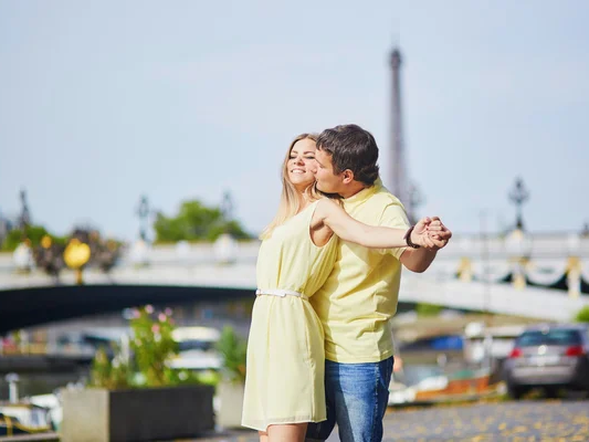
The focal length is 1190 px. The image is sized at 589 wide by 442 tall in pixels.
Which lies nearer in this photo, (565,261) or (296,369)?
(296,369)

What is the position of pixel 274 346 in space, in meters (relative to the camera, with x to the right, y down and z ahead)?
(-0.07, 0.41, 3.90)

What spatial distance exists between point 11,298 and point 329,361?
57.8m

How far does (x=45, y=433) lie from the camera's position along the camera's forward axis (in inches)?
444

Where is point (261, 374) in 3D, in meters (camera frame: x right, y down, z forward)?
(-0.11, 0.51, 3.93)

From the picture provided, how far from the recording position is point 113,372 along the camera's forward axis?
11.1 metres

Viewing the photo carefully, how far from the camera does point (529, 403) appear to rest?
16193mm

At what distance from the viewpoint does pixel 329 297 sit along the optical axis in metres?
4.02

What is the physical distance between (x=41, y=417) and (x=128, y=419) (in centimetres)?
254

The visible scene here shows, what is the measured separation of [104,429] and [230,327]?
3.44 metres

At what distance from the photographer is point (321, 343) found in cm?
393

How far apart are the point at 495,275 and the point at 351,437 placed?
130 ft

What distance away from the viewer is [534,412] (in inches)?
545

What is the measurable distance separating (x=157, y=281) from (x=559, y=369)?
36.7 metres

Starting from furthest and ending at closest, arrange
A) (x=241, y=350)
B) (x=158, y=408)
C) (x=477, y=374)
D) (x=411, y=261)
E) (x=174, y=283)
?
(x=174, y=283)
(x=477, y=374)
(x=241, y=350)
(x=158, y=408)
(x=411, y=261)

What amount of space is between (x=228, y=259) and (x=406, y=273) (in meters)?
9.50

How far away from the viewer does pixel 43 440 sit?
1076cm

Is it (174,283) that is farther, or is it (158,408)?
(174,283)

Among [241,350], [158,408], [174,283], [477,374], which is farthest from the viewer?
[174,283]

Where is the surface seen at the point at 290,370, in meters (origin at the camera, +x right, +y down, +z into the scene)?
(-0.01, 0.48, 3.85)

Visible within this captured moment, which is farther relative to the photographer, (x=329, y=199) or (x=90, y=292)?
(x=90, y=292)

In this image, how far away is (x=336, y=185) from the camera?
13.5 feet

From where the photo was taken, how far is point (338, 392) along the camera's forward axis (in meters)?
3.97
